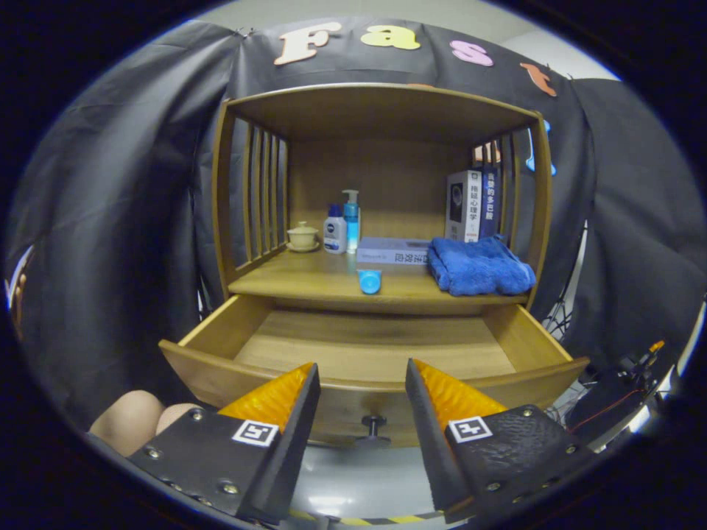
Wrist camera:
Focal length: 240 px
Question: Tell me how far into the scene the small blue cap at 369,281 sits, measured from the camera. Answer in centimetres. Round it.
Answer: 36 cm

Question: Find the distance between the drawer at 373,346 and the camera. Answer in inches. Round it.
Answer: 16 in

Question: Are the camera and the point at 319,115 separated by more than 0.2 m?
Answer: Yes

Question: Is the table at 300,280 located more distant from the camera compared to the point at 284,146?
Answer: No

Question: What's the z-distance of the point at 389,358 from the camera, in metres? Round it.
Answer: 0.38 m

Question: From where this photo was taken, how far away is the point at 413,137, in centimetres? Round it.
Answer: 57 cm

